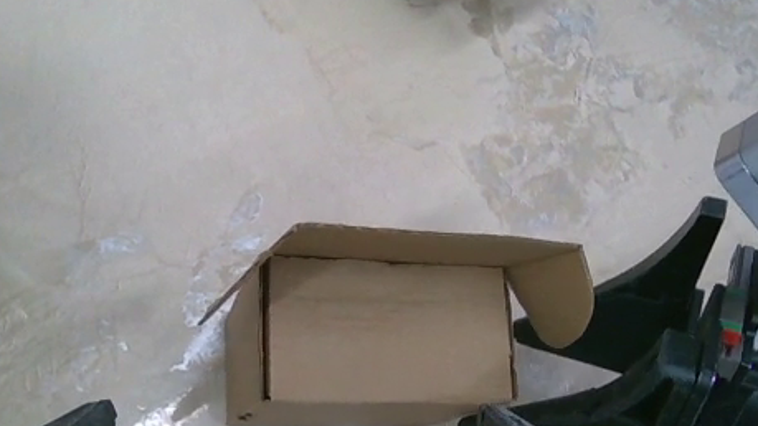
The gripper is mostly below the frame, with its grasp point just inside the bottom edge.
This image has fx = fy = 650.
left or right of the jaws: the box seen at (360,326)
I'm going with right.

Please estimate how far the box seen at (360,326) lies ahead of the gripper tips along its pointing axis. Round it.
The box seen at (360,326): 3 inches.

